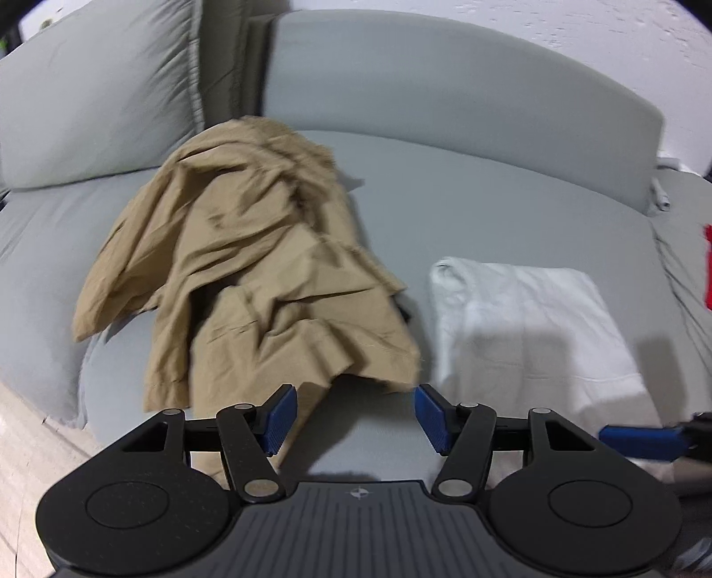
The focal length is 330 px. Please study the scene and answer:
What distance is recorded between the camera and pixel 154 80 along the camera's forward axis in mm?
351

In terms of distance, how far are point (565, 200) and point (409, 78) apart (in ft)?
1.171

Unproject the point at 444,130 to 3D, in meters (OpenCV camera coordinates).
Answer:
(0.156, -0.340, 0.536)

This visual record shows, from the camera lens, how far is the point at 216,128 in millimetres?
280

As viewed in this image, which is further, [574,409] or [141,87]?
[141,87]

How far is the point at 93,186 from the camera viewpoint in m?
0.454

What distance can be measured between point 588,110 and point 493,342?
563 millimetres

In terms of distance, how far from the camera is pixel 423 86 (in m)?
0.498

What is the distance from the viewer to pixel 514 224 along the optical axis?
1.331ft

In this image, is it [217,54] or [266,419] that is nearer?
[266,419]

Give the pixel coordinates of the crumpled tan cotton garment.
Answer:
(248, 262)

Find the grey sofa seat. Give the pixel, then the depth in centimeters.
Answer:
[489,196], 44.3 centimeters

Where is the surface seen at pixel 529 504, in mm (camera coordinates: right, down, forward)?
(33, 38, 50)

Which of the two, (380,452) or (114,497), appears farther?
(380,452)

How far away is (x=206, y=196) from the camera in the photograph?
0.259m

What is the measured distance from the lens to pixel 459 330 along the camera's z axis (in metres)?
0.268

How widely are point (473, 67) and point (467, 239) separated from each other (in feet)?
1.238

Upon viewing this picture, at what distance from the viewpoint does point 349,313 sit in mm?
218

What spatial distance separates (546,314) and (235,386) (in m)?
0.291
